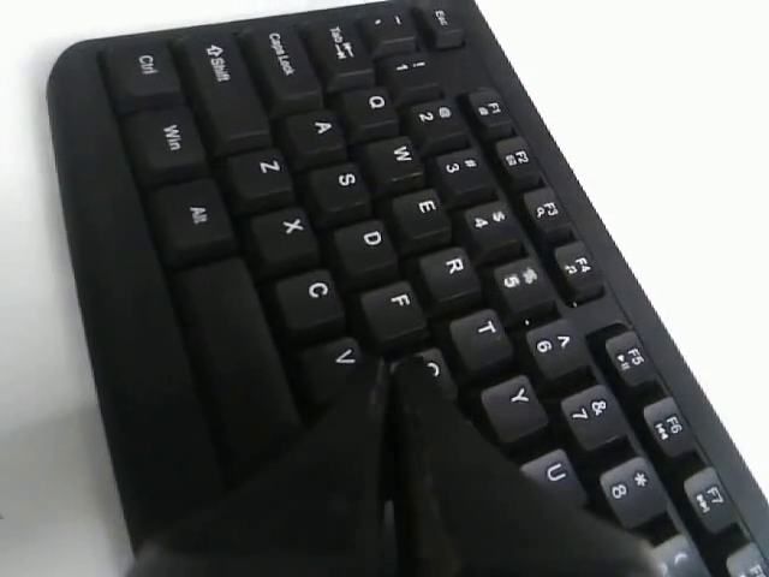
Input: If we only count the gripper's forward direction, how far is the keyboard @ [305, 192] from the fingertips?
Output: Looks like 2.3 in.
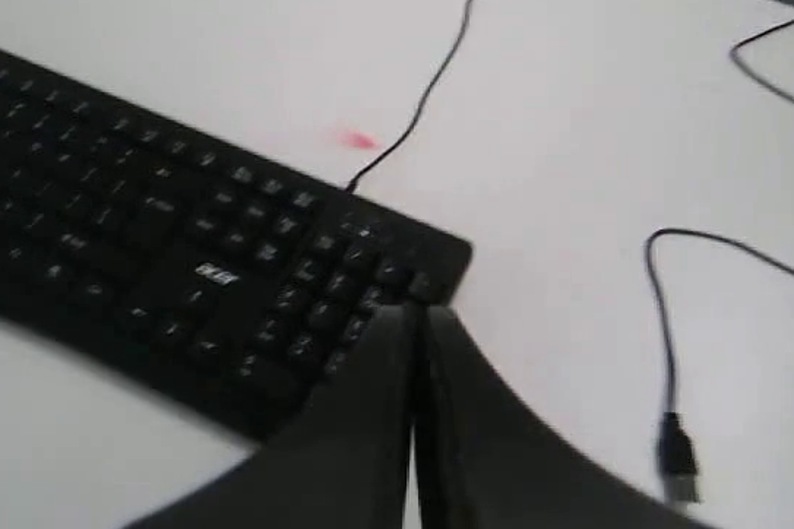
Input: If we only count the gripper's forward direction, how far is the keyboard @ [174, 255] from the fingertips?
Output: Looks like 9.4 in.
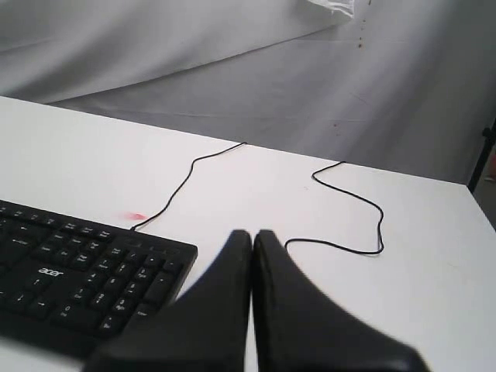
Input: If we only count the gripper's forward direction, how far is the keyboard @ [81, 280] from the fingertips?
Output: Looks like 7.3 in.
